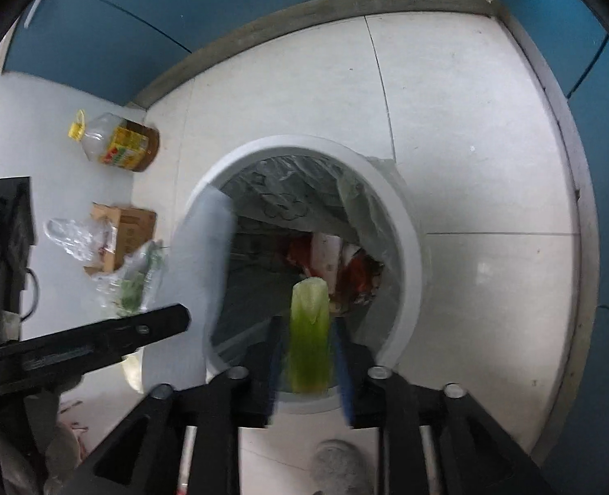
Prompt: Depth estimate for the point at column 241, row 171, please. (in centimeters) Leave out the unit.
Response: 21.5

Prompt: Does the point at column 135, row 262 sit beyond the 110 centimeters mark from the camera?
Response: no

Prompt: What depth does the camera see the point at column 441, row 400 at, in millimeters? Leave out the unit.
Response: 59

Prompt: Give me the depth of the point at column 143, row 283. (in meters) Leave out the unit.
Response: 0.563

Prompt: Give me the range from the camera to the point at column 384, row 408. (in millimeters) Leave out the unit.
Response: 60

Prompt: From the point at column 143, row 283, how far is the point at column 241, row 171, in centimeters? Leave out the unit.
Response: 53.2

